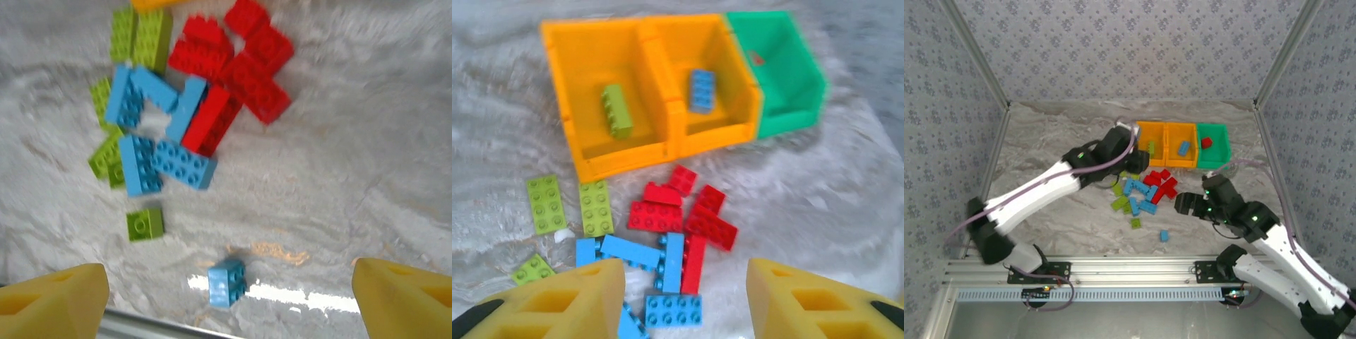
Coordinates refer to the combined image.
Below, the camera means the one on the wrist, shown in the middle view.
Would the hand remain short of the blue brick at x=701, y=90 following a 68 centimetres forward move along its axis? No
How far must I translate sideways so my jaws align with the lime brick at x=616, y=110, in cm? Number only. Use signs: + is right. -8.6
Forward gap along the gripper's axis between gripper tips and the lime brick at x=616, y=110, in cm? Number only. 27.4
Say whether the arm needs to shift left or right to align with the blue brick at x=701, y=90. right
